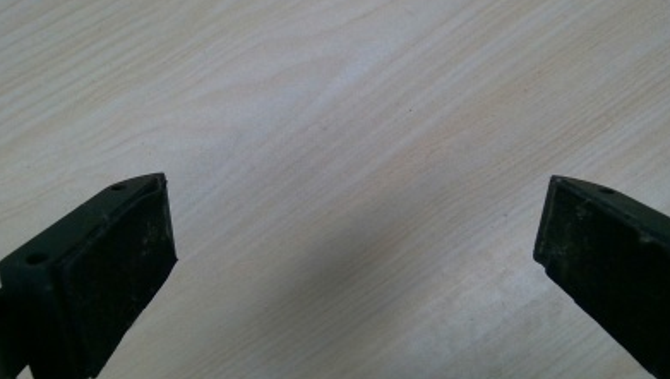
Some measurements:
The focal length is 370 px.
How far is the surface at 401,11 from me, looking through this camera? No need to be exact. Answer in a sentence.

The camera sees the surface at 401,11 at a depth of 18 centimetres.

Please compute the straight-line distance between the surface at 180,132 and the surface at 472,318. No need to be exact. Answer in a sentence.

The real-world distance between the surface at 180,132 and the surface at 472,318 is approximately 15 centimetres.

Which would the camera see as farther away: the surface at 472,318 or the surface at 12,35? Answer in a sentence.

For the surface at 472,318 versus the surface at 12,35, the deeper object is the surface at 12,35.

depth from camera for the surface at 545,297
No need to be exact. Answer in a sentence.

The distance from the camera to the surface at 545,297 is 15 centimetres.

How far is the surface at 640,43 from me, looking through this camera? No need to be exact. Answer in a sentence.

In camera coordinates, the surface at 640,43 has a depth of 17 centimetres.

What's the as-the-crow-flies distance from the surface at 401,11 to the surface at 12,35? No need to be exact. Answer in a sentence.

From the surface at 401,11 to the surface at 12,35 it is 19 centimetres.

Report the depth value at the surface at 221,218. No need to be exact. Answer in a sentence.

The distance between the lens and the surface at 221,218 is 16 centimetres.

